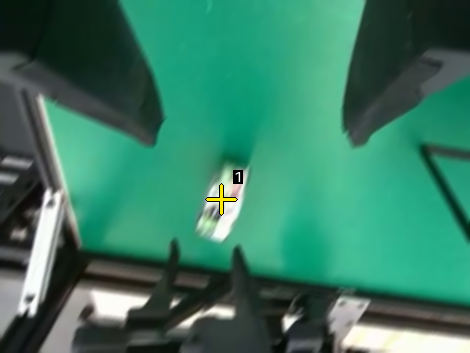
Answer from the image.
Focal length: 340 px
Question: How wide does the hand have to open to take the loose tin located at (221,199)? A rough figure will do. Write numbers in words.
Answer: four centimetres

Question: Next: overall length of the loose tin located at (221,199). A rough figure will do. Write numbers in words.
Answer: eight centimetres

